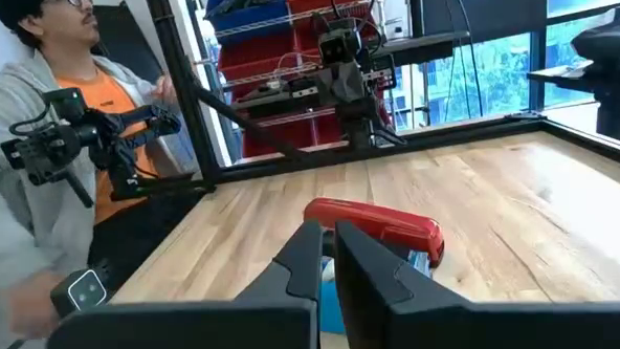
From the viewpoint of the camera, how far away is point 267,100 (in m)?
1.202

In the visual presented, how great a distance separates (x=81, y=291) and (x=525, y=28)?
359.8 centimetres

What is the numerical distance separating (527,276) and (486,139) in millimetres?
467

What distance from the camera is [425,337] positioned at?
42 mm

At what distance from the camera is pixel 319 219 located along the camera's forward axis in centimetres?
43.5

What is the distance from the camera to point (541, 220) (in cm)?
41.7

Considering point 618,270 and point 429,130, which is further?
point 429,130

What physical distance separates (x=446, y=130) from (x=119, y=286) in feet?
2.369

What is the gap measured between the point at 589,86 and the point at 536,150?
0.906 m

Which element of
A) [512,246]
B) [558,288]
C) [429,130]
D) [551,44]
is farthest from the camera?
[551,44]

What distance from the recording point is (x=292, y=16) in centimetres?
226.6

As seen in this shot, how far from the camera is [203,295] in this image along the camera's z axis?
1.344ft

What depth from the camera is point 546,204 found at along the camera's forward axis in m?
0.450

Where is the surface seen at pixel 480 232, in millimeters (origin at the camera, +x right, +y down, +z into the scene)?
(212, 72, 421)

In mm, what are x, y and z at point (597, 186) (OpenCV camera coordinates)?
(396, 16, 468)

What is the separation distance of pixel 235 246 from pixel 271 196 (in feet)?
0.604

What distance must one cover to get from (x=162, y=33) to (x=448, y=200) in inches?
24.65

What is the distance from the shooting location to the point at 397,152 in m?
0.762

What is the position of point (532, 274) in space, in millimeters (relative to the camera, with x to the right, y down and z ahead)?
(221, 99, 335)

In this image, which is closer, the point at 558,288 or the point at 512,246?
the point at 558,288

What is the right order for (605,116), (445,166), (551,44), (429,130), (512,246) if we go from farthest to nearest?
(551,44) > (605,116) > (429,130) > (445,166) > (512,246)

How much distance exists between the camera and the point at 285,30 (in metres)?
2.310
